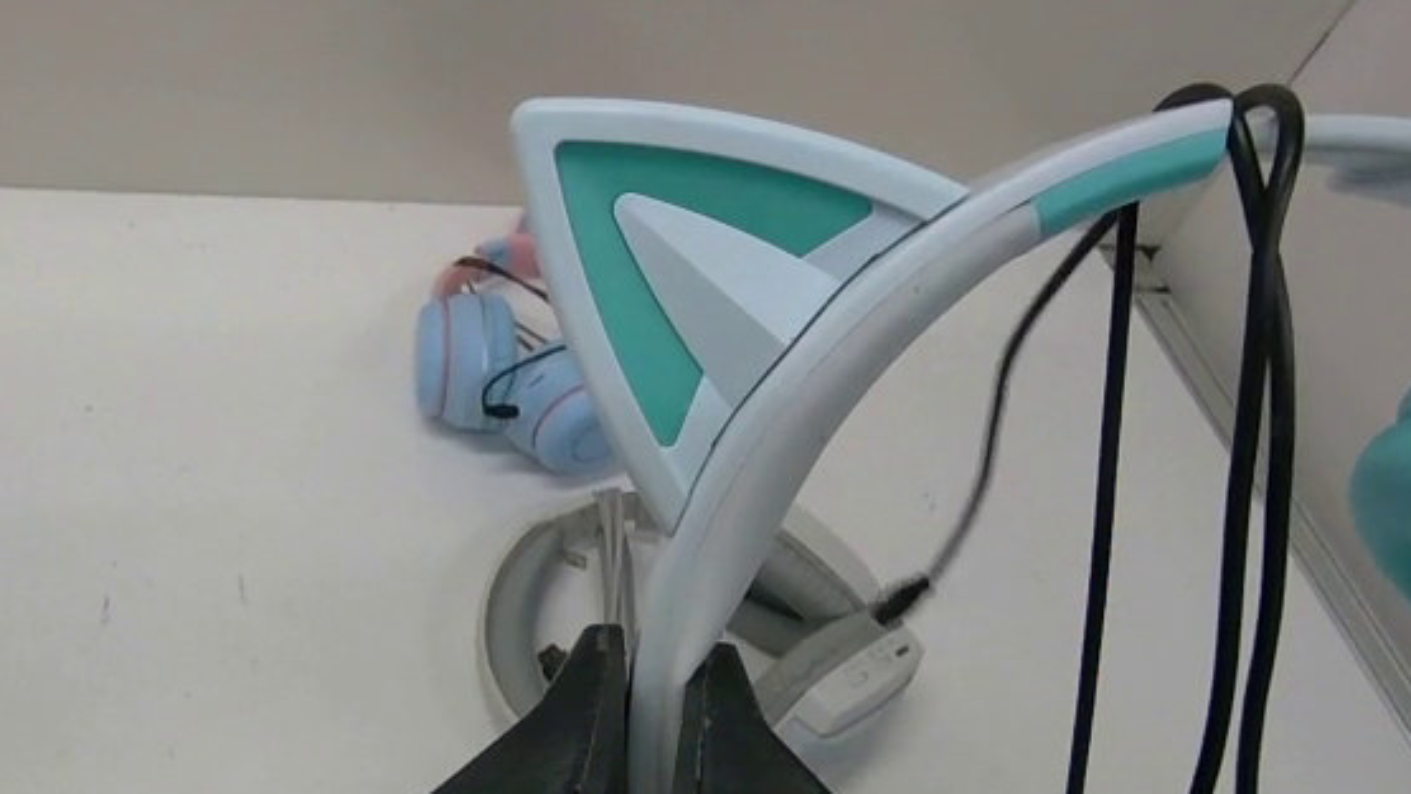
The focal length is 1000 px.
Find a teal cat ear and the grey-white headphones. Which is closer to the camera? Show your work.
Teal cat ear: pixel (696, 232), depth ≈ 11.4 cm
Grey-white headphones: pixel (843, 665), depth ≈ 48.2 cm
Comparison: 11.4 < 48.2
Closer: teal cat ear
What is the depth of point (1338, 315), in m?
0.804
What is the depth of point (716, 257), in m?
0.114
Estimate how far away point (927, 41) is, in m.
0.709
